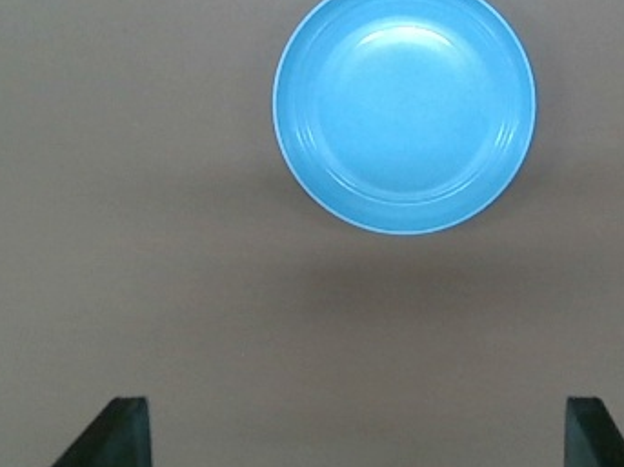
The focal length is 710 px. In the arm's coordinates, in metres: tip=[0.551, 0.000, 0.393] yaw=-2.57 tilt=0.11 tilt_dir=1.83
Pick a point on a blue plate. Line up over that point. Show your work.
Blue plate: at (404, 91)
Going straight down, the gripper lands at: (408, 128)
Gap right in the picture ≈ -0.003 m
Gap up in the picture ≈ 0.028 m
Picture right, in the arm's axes = (cos(yaw), sin(yaw)) = (cos(-2.57), sin(-2.57)) = (-0.841, -0.541)
Picture up, in the arm's axes = (-sin(yaw), cos(yaw)) = (0.541, -0.841)
Move = gap right * picture right + gap up * picture up = -0.003 * (-0.841, -0.541) + 0.028 * (0.541, -0.841) = (0.018, -0.022) m
New position = tip + move = (0.551, 0.000) + (0.018, -0.022) = (0.569, -0.022) m
Length of the move = sqrt(0.018^2 + (-0.022)^2) = 0.028 m
Lined up already (within 0.02 m)? 0.028 >= 0.02, so no
